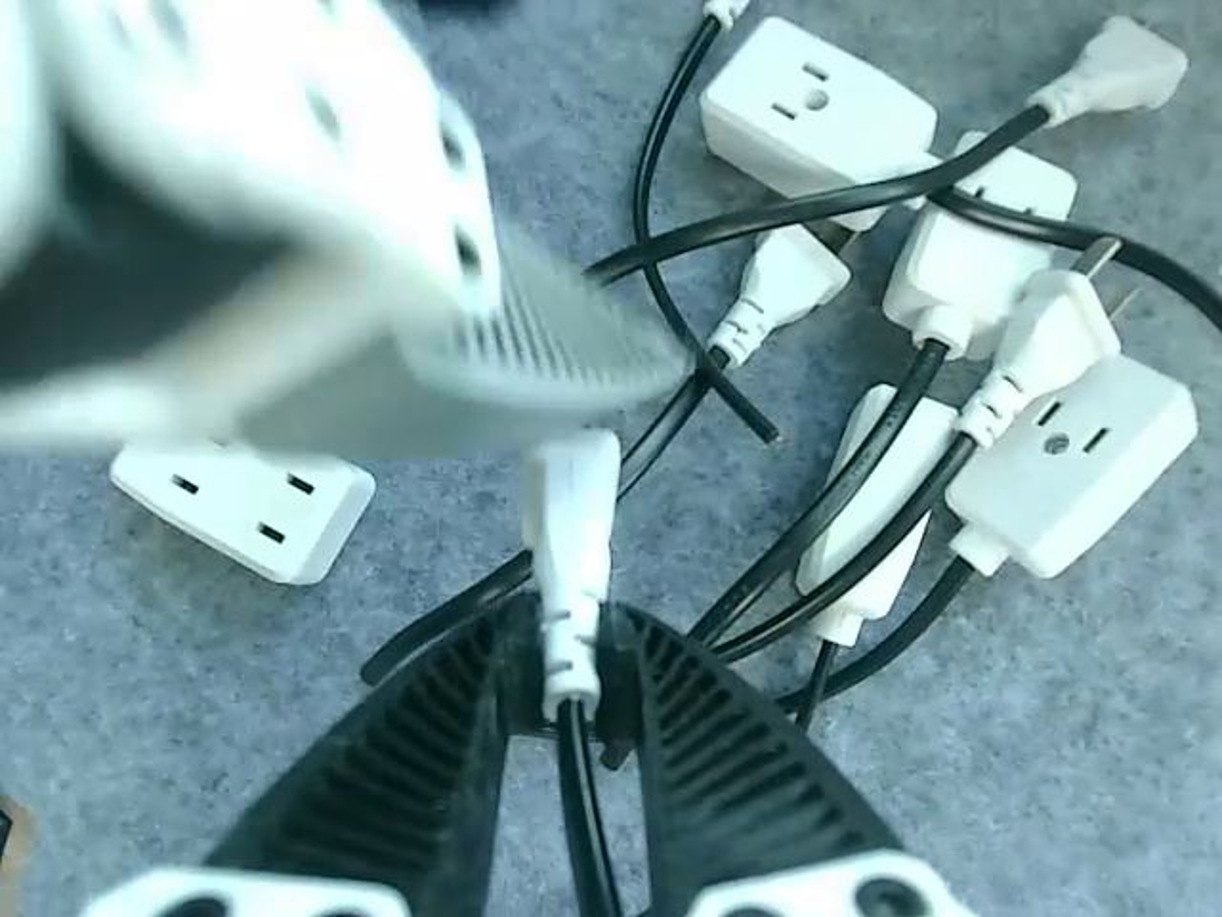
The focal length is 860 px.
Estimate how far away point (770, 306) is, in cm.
20.7
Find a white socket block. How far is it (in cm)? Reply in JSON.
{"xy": [961, 272], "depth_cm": 20.0}
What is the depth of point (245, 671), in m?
0.204
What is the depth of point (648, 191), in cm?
22.3
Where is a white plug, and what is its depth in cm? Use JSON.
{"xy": [281, 516], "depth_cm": 19.2}
